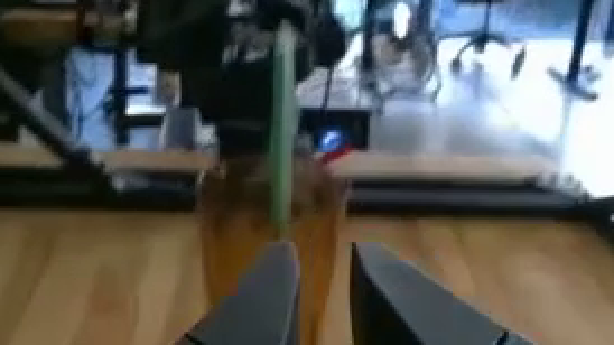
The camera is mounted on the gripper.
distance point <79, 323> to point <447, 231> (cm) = 37.3
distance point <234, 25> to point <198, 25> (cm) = 3.3
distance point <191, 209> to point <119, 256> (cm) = 11.3
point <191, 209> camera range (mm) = 751
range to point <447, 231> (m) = 0.747
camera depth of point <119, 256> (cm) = 65.7
